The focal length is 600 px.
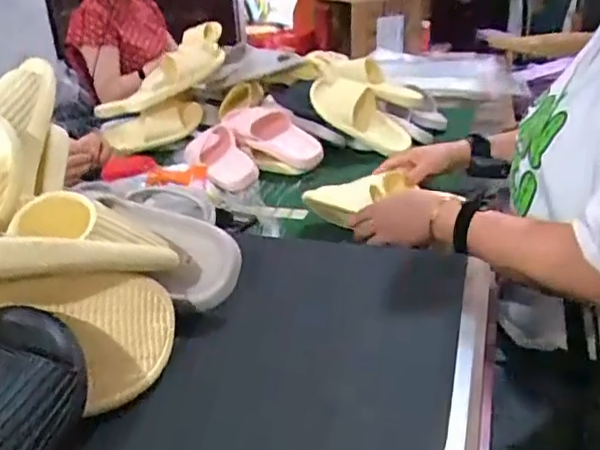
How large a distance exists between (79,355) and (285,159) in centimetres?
96.0

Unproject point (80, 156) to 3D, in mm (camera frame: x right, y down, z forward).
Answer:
(-435, -135, 1159)

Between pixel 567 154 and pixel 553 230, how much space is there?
0.13 m

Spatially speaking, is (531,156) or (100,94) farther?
(100,94)

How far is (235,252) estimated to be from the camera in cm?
59.5

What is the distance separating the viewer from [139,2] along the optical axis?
8.645ft

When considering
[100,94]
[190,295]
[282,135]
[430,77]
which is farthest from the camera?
[100,94]

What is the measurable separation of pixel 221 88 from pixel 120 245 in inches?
48.14

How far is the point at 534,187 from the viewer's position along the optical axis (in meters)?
0.78

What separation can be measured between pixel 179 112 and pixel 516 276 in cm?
113.9

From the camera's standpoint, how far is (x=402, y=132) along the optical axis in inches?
57.95

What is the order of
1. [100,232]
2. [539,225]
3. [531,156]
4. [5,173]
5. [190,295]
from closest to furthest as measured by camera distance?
[100,232], [5,173], [190,295], [539,225], [531,156]

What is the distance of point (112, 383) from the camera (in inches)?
17.90

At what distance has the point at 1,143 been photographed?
0.50 metres

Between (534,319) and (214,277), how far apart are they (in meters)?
0.50

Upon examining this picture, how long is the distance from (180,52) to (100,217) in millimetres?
2099

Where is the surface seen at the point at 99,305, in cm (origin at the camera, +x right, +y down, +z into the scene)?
(-15.6, 6.2, 45.7)

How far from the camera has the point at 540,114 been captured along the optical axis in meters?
0.84

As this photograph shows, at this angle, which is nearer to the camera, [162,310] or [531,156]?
[162,310]

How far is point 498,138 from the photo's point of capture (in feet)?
3.54

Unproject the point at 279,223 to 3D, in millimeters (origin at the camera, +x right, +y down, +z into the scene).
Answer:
(-37, -2, 1056)

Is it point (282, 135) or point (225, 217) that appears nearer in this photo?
point (225, 217)

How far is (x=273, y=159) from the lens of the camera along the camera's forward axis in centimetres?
132.7
